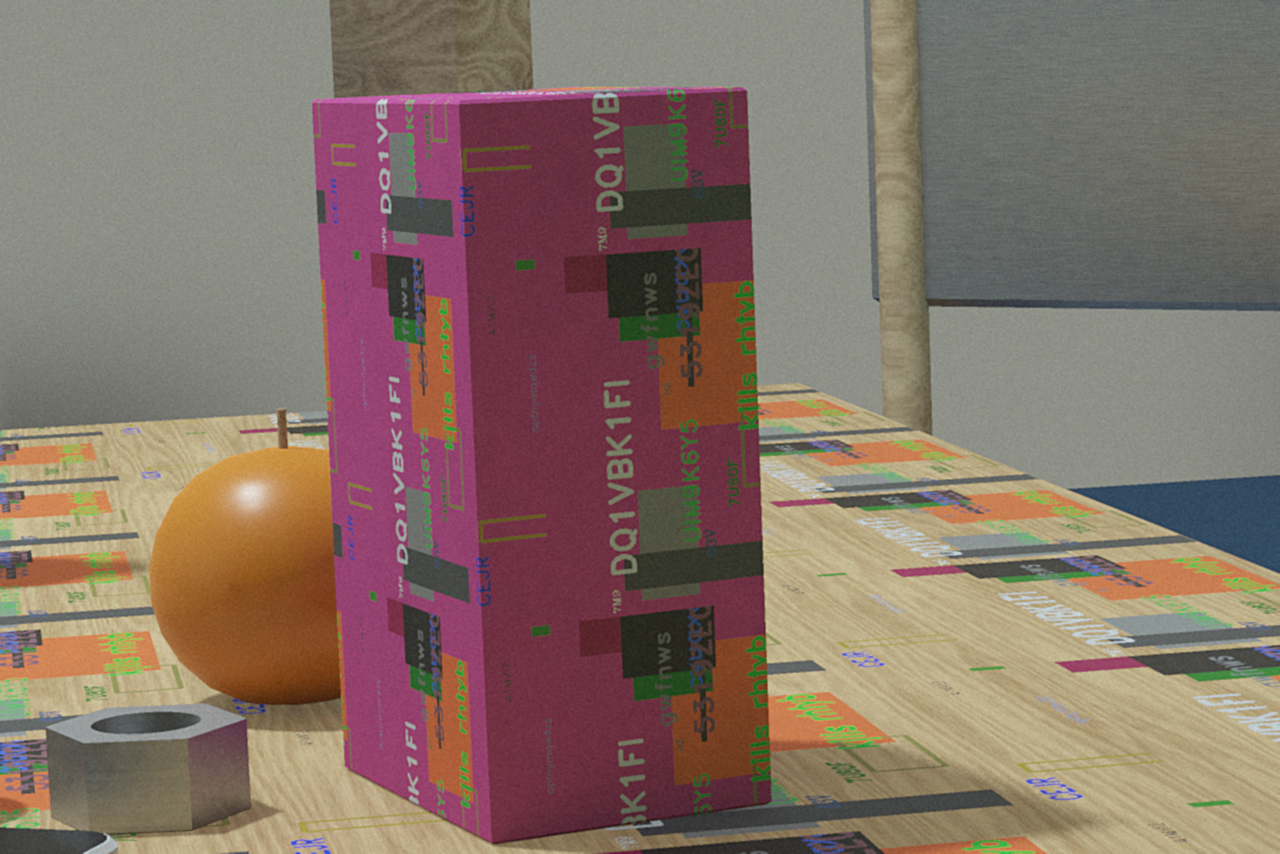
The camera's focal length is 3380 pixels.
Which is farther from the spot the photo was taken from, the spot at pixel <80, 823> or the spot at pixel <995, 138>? The spot at pixel <995, 138>
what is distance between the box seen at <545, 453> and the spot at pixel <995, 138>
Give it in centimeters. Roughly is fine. 120 cm
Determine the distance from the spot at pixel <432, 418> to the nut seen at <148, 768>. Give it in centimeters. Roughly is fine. 10 cm
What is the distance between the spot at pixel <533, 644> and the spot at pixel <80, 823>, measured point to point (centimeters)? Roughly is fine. 11 cm
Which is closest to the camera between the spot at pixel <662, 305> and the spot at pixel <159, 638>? The spot at pixel <662, 305>
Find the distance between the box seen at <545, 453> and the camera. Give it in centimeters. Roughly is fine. 70 cm
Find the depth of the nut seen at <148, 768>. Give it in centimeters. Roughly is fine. 73 cm
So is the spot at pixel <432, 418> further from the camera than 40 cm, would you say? Yes
